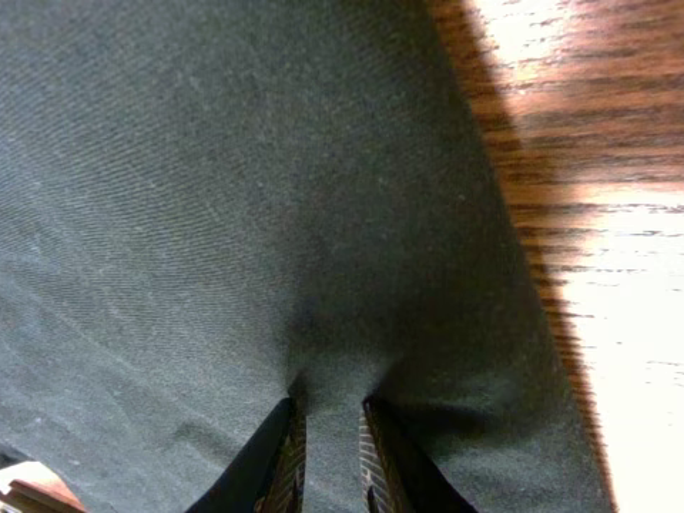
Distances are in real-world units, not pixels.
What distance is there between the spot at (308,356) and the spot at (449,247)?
4.2 cm.
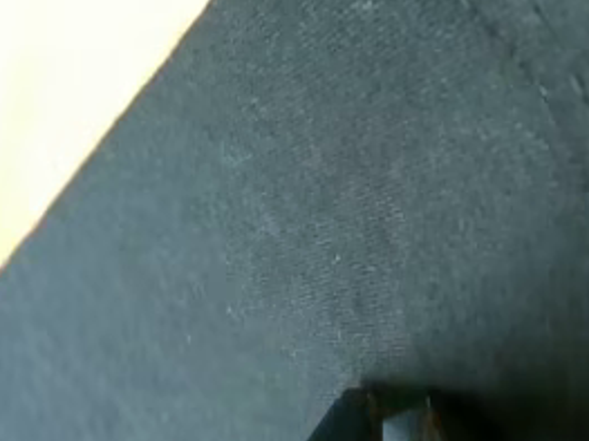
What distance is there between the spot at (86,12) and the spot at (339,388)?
7.6 cm.
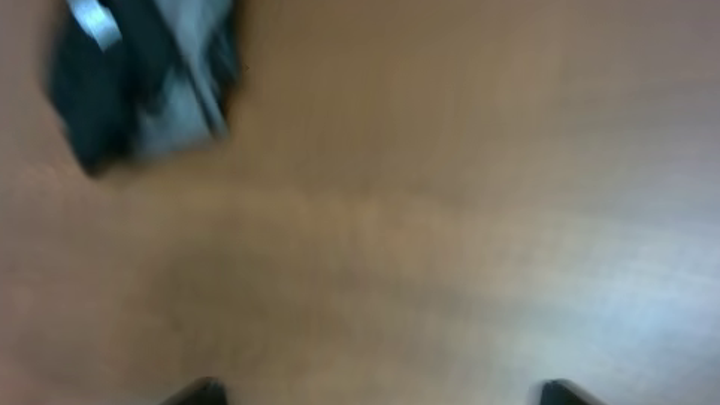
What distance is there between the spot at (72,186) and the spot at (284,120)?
39.2 cm.
